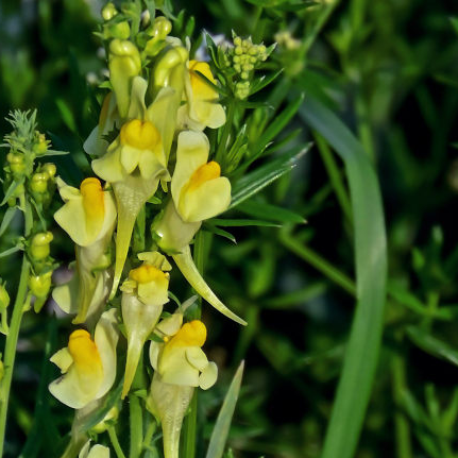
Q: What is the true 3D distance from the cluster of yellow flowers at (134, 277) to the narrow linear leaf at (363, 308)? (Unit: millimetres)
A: ~100 millimetres
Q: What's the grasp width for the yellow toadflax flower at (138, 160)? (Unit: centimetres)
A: ~1.0 centimetres
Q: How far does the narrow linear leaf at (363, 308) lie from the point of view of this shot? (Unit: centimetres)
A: ~37.3 centimetres
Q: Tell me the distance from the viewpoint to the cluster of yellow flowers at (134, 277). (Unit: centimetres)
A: ~28.2 centimetres
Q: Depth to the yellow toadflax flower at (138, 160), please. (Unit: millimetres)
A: ~280 millimetres
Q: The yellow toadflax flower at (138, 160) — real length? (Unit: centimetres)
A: ~3.0 centimetres
